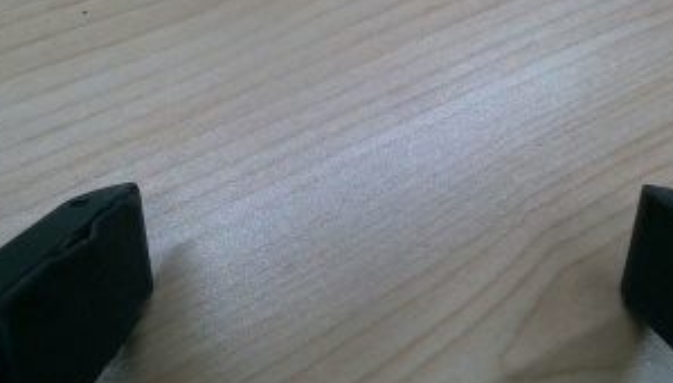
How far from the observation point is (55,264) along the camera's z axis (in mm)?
63

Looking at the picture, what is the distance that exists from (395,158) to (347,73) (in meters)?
0.026

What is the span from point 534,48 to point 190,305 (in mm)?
102

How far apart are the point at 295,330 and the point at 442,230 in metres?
0.036

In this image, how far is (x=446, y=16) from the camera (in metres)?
0.127

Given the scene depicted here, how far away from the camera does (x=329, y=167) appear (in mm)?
109

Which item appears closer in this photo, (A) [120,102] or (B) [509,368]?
(B) [509,368]

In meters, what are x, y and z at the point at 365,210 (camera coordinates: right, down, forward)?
(0.006, 0.004, 0.105)

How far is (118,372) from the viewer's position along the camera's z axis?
0.091m

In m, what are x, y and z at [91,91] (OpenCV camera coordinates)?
(-0.060, -0.024, 0.117)

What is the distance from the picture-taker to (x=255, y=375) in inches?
3.60

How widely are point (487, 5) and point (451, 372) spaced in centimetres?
9.3

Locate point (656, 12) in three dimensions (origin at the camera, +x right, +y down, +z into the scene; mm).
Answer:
(85, -48, 128)

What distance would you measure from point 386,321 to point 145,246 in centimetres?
4.7

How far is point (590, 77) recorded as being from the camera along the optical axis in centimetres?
11.9

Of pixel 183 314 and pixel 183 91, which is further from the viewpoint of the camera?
pixel 183 91

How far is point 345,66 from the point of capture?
4.73 inches

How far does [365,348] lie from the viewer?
0.093 metres

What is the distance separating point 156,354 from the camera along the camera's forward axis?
3.65 inches
